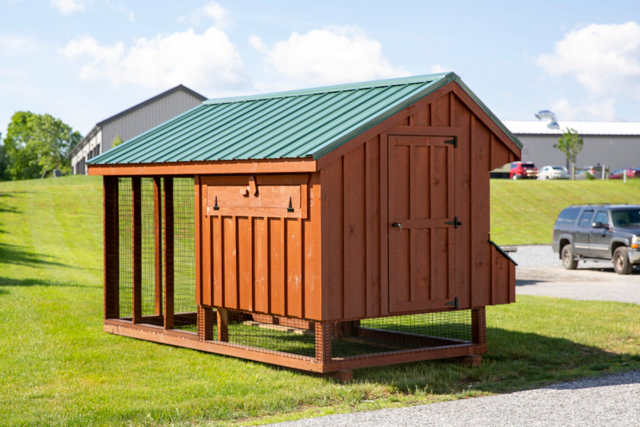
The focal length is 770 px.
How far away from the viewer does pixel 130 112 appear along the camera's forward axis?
47375 mm

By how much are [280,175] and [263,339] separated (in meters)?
3.45

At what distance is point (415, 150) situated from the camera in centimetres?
891

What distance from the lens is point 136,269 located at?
11.2m

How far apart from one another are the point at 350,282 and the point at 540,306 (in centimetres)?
702

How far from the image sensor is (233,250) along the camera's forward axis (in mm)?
9188

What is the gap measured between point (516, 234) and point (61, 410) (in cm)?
2901

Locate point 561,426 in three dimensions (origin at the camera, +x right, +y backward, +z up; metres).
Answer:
(2.08, -6.59, -1.83)

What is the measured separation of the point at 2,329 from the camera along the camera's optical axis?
1116 centimetres

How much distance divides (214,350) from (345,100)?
139 inches

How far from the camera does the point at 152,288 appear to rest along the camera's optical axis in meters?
17.8

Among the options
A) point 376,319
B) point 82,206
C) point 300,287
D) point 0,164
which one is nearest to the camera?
point 300,287

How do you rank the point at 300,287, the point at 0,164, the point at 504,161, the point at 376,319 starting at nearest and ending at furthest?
1. the point at 300,287
2. the point at 504,161
3. the point at 376,319
4. the point at 0,164

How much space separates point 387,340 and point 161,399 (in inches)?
167

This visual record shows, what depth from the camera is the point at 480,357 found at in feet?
30.9

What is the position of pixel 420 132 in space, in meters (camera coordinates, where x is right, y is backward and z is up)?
(1.17, -8.92, 0.95)

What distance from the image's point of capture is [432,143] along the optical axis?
9023 millimetres

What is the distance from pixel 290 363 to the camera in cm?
853

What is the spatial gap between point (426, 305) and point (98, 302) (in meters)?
7.15

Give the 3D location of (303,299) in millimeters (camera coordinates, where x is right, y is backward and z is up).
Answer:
(-174, -8273, -931)

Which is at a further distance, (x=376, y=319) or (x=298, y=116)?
(x=376, y=319)

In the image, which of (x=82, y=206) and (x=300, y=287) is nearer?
(x=300, y=287)

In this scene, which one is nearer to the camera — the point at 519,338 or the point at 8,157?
the point at 519,338
